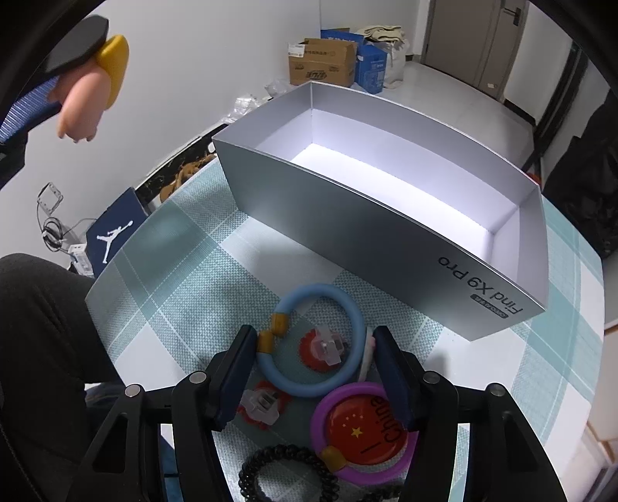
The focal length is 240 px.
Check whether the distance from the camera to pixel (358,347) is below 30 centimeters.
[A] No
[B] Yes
[B]
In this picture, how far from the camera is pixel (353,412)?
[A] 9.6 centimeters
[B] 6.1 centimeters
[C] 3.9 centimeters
[A]
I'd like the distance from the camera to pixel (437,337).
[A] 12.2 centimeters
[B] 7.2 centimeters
[A]
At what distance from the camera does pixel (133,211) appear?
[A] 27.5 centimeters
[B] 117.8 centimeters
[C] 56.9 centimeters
[C]
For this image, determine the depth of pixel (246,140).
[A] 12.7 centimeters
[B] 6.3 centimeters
[A]
